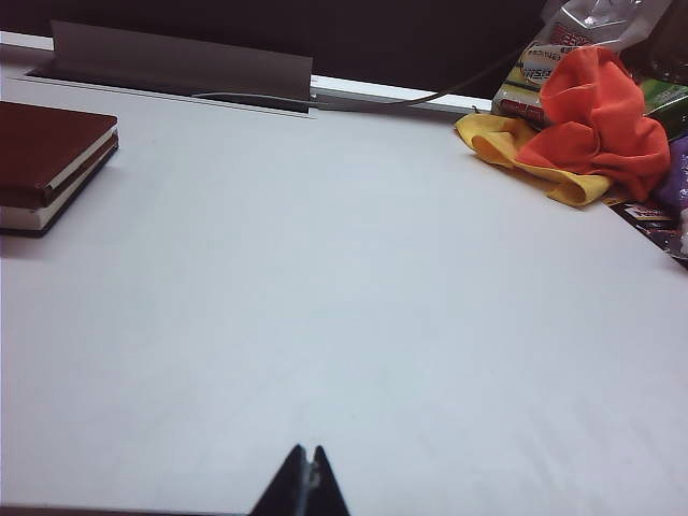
| pixel (605,227) depth from viewpoint | 527mm |
| depth separation pixel (318,429) to pixel (605,273) | 184mm |
| lens-to-pixel (321,149) distance | 588mm |
